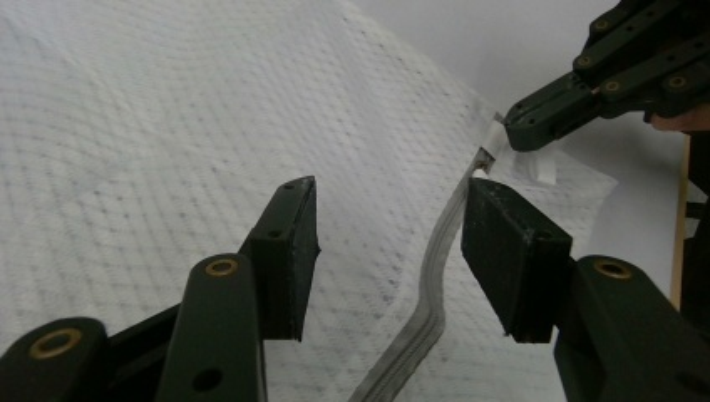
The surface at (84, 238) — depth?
Around 12.3cm.
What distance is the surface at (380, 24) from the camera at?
Around 22.5cm.
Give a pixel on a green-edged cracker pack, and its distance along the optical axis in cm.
This image doesn't seem to have a green-edged cracker pack in it.
